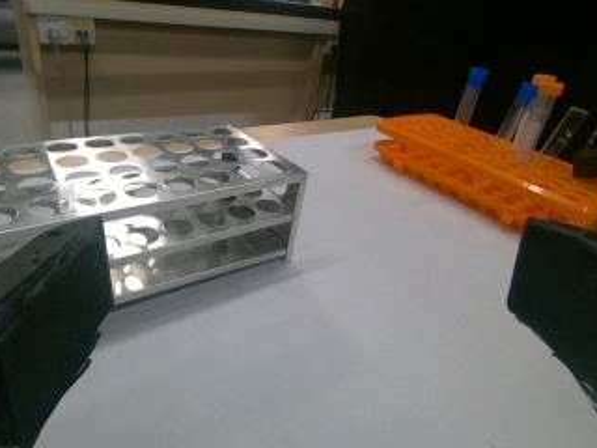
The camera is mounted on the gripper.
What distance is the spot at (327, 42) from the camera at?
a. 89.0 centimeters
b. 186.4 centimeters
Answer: b
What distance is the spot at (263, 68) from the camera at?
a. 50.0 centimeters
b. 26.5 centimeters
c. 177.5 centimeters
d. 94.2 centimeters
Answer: c
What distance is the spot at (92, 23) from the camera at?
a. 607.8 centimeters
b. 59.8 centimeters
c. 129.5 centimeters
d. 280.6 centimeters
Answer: c
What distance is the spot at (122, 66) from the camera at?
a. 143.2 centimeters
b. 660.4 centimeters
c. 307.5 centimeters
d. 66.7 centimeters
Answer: a
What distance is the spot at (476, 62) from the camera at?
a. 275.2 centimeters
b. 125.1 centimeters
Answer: b
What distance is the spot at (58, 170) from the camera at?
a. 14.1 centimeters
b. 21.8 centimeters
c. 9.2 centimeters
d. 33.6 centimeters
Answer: b
